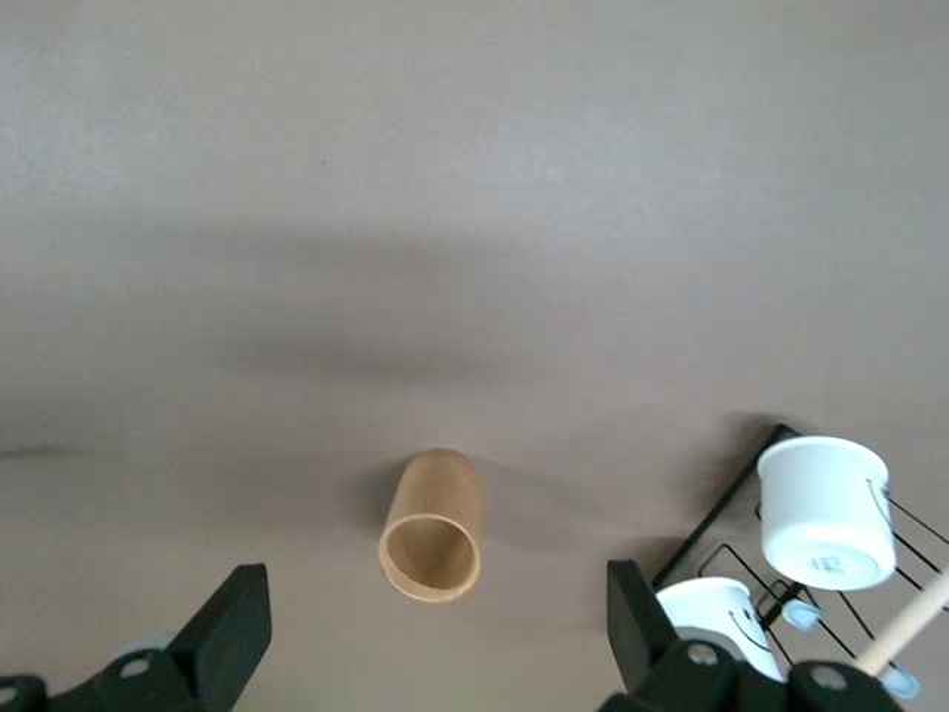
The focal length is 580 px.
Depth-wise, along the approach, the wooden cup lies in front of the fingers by 332 mm.
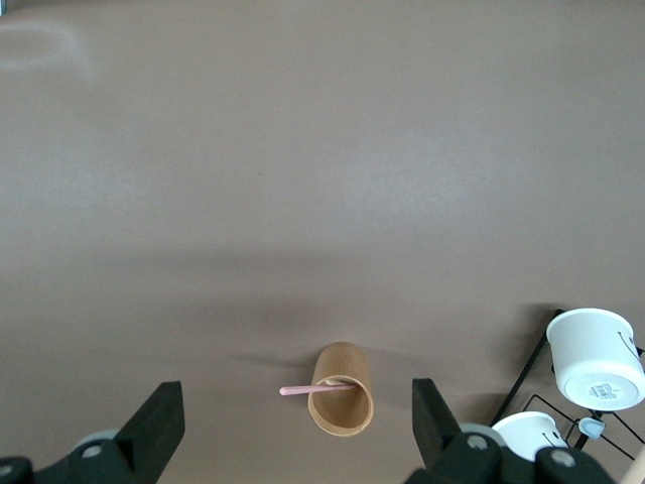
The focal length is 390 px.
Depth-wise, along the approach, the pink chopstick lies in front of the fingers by 299 mm.
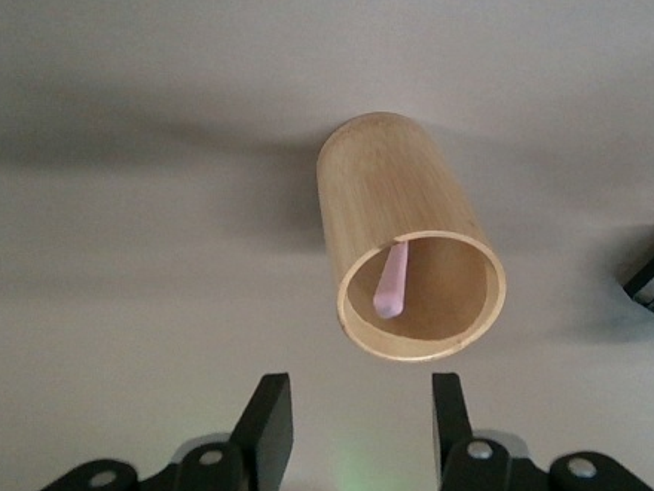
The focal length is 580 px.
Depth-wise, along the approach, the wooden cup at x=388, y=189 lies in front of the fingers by 115 mm.
